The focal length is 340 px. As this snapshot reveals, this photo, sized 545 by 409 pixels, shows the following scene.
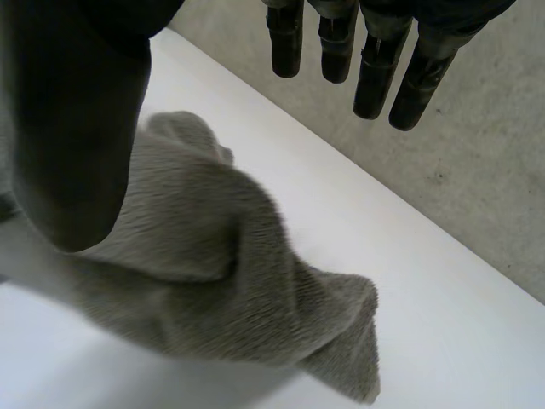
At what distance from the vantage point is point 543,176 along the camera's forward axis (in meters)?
0.536

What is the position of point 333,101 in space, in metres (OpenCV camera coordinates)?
(0.133, -0.208, 0.699)

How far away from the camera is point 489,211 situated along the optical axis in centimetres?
58.9

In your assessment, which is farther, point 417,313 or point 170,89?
point 170,89

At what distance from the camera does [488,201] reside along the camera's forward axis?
586 millimetres

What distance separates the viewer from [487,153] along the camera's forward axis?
57.1 centimetres

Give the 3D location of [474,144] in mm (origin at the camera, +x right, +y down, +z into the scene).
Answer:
(356, -100, 578)

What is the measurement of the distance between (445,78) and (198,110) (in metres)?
0.442

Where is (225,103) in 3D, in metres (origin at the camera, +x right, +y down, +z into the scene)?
(-0.090, -0.199, 0.681)

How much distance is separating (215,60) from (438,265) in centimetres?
68.2

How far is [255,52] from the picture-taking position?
2.538ft

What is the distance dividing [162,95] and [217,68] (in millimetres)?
236

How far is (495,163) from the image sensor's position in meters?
0.568

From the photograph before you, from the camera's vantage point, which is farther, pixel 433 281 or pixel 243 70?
pixel 243 70

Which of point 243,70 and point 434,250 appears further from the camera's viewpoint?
point 243,70

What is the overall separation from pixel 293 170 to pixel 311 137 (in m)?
0.161

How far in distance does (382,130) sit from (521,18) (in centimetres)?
26.2

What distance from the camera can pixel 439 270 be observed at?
52.6 cm

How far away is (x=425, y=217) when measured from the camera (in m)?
0.639

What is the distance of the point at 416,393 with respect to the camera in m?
0.356

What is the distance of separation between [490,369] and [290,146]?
0.456 meters
